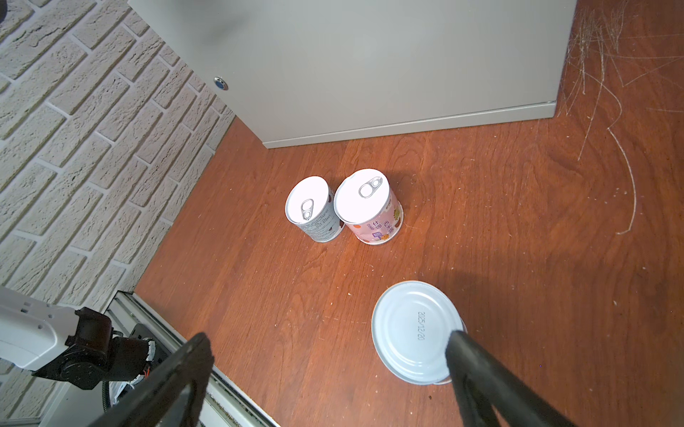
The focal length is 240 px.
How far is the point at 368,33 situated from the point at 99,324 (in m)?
0.553

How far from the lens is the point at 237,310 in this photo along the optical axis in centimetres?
40.4

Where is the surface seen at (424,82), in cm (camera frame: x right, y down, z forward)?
(12.4, -15.2, 30.8)

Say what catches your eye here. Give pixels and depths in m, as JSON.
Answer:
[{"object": "white-ended can", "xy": [415, 329], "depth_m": 0.204}]

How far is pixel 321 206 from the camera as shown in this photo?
33.0 cm

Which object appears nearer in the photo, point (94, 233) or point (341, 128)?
point (341, 128)

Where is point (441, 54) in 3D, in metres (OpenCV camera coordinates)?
(0.129, -0.164, 0.272)

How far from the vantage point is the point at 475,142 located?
0.322 meters

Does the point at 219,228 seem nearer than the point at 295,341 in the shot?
No

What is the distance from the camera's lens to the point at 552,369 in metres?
0.194

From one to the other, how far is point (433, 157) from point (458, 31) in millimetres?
142

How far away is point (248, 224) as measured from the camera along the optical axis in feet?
1.644

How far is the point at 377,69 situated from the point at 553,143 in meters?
0.220

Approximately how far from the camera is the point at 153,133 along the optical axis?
709 mm

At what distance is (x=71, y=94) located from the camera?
569mm

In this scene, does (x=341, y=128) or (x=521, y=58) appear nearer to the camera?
(x=521, y=58)

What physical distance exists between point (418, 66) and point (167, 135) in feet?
2.457

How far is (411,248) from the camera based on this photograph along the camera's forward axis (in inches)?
11.83
